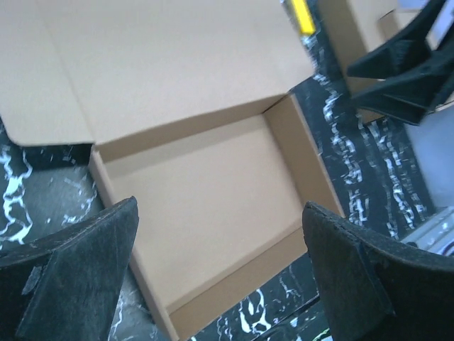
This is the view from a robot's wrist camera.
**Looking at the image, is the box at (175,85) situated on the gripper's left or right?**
left

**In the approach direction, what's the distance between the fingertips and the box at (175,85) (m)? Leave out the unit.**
0.176

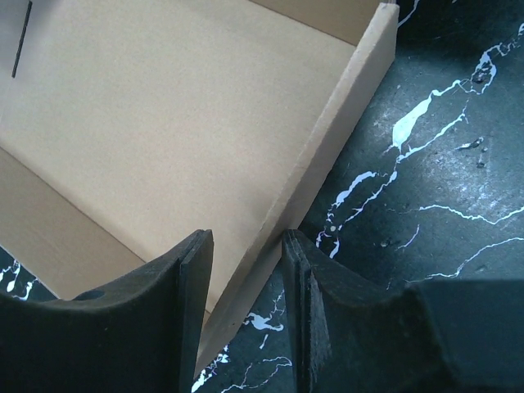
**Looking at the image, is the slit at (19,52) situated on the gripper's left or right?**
left

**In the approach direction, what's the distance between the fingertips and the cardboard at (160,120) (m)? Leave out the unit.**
0.089

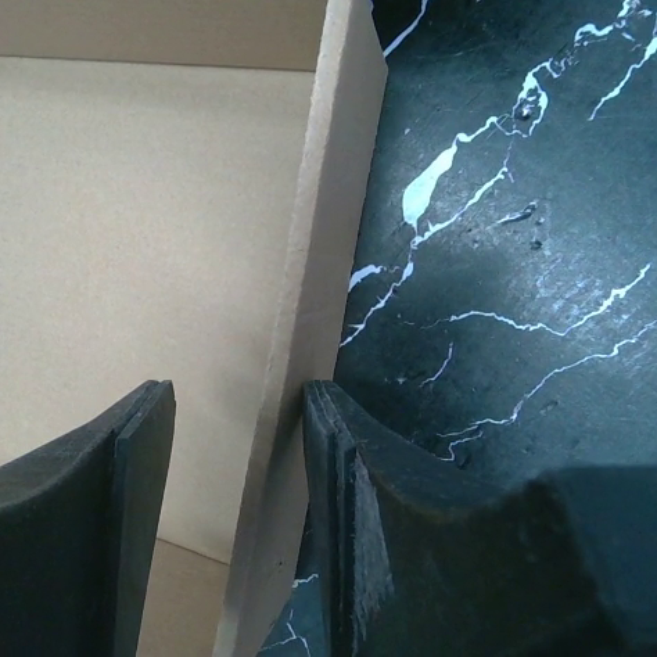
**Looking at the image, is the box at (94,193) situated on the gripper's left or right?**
left

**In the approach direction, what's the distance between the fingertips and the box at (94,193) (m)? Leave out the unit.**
0.093

